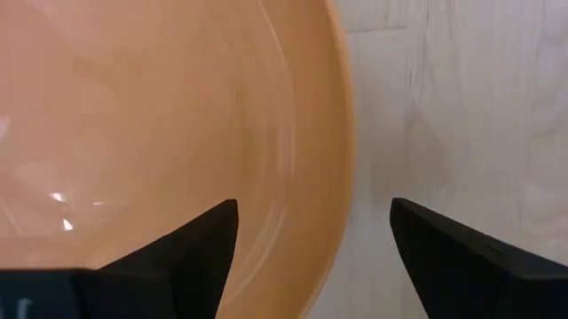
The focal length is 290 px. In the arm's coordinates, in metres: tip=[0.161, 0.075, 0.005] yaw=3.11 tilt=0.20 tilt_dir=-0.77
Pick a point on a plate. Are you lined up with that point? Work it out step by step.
Plate: at (176, 110)
Where the gripper would land: (314, 194)
Gap right in the image ≈ -0.062 m
Gap up in the image ≈ 0.036 m
Image right, in the arm's axes = (cos(yaw), sin(yaw)) = (cos(3.11), sin(3.11)) = (-1.000, 0.032)
Image up, in the arm's axes = (-sin(yaw), cos(yaw)) = (-0.032, -1.000)
Move = gap right · image right + gap up · image up = -0.062 · (-1.000, 0.032) + 0.036 · (-0.032, -1.000) = (0.061, -0.038) m
Target = tip + move = (0.161, 0.075) + (0.061, -0.038) = (0.222, 0.037) m
Distance to move = √(0.061² + (-0.038)²) = 0.072 m
Lined up (within 0.02 m)? 0.072 ≥ 0.02, so no
